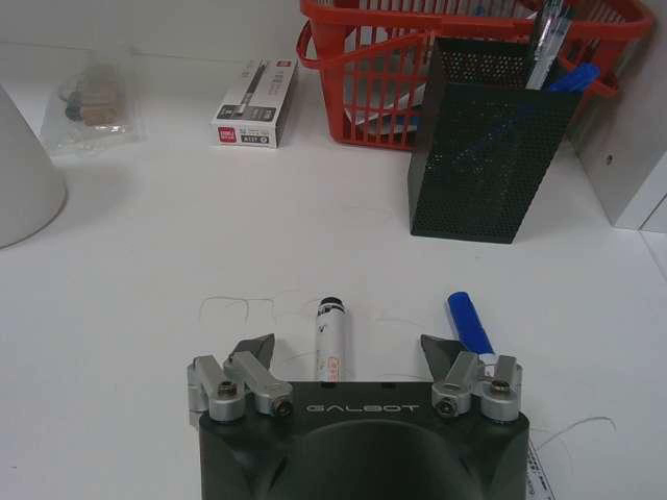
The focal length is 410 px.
The z-distance from the camera to the blue pen near (469,324) is 22 centimeters.
How much farther the surface at (433,175) is than the white marker pen near (330,342) from the camera: 4 centimeters.
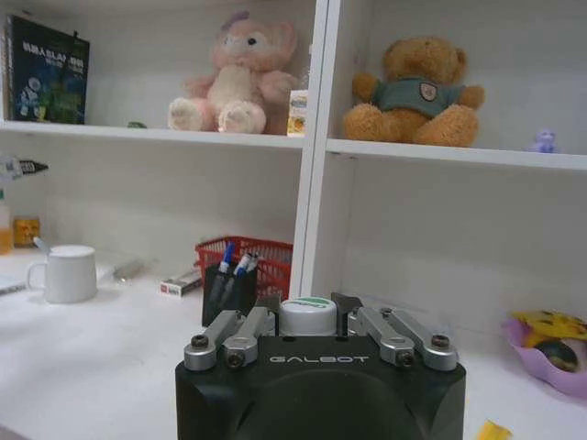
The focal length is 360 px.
The z-distance from the camera to the pen cup near (230,289) is 62 centimeters.
How much farther the surface at (160,214) is than the surface at (174,141) from the camera: 26 centimeters.
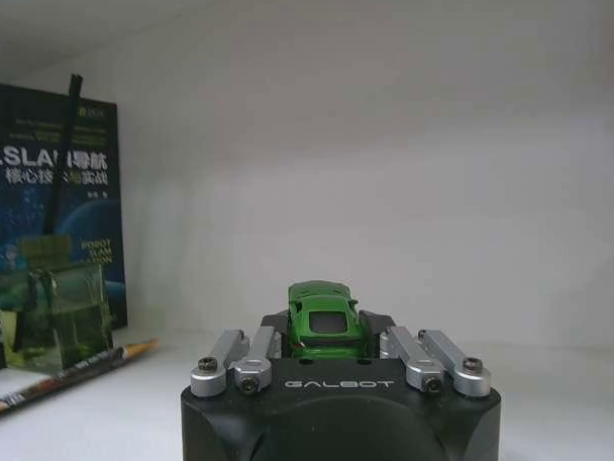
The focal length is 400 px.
The z-distance from the camera to the pencil near (70,376) is 30 centimeters.
How much farther the surface at (424,49) is than the surface at (548,409) from the camera: 9 centimeters.
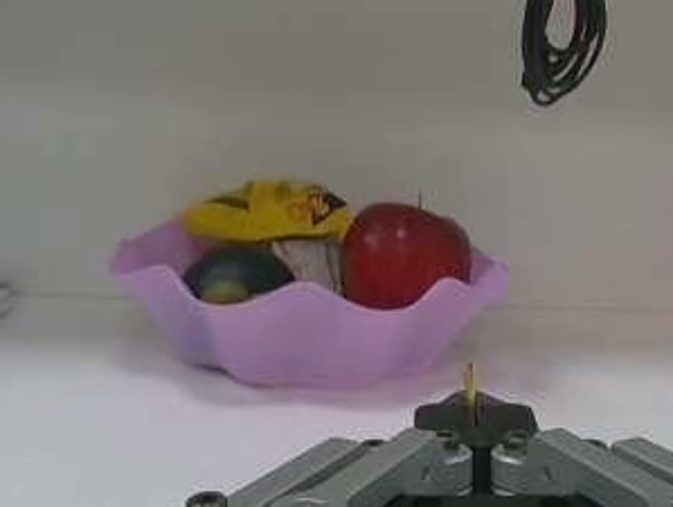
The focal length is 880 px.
The z-distance from the camera to the surface at (413,7) is 60 centimeters.
